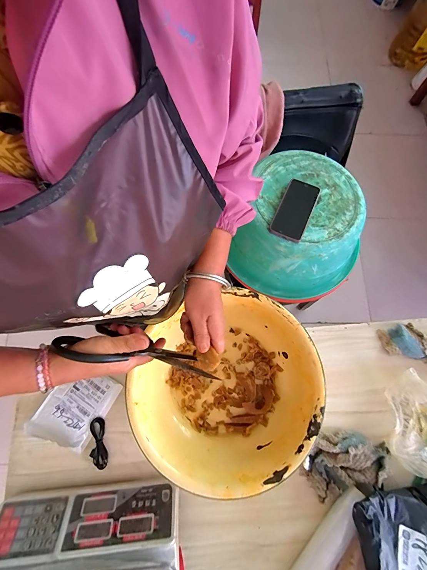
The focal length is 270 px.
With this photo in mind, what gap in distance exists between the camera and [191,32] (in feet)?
0.612

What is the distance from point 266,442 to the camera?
0.524m

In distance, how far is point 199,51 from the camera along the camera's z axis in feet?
0.642

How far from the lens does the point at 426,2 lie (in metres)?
1.595

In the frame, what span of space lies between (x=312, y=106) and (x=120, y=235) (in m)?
0.783

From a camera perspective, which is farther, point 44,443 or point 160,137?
point 44,443

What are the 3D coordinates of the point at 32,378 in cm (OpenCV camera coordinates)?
(-21.3, 10.9, 31.3)

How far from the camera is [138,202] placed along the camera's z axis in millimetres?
226

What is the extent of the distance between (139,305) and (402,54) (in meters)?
2.569

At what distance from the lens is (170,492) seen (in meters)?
0.493

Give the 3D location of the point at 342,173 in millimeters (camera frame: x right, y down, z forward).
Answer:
(334, -287, 688)

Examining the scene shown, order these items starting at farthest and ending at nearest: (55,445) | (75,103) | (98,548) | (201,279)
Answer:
(55,445) > (98,548) > (201,279) > (75,103)

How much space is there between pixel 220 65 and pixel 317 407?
1.646 ft

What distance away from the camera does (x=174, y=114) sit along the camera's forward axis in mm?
208

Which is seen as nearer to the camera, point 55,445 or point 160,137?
point 160,137

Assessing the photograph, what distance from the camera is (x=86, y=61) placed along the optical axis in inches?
5.89

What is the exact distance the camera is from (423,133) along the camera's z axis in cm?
172.1

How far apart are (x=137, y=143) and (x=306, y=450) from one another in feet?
1.662

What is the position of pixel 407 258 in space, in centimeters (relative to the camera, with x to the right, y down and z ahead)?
(113.3, -15.4, 155.6)

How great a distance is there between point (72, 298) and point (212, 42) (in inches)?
9.20

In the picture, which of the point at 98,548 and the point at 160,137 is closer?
the point at 160,137

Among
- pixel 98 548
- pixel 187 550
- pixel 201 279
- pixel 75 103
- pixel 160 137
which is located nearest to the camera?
pixel 75 103

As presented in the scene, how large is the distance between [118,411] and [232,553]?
1.120 ft
